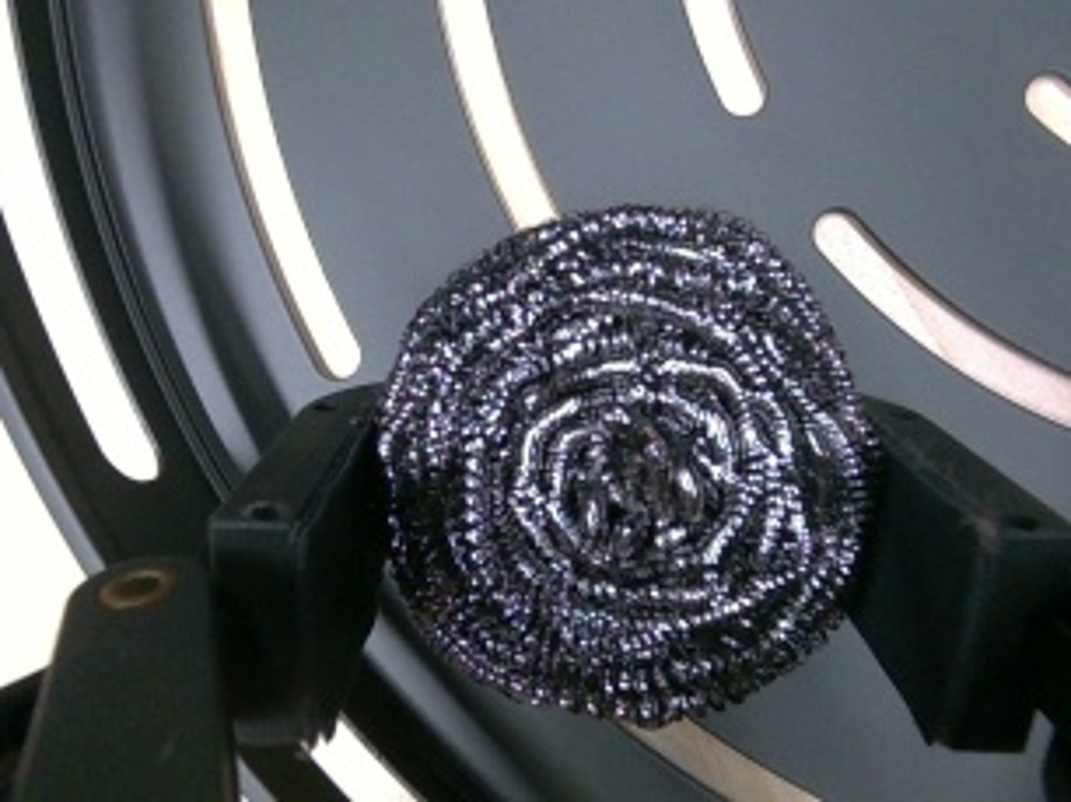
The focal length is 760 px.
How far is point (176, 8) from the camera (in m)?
0.132
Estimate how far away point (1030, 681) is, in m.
0.066
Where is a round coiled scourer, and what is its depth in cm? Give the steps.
Location: (628, 446)
Opposite edges: (600, 210), (657, 721)
Span in the image = √((657 − 600)² + (721 − 210)²) = 514 px
Physical span ≈ 5.1 cm
Distance = focal length × physical span ÷ span in the image = 760 × 5.1 ÷ 514 = 7.5 cm
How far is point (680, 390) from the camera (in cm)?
7.0
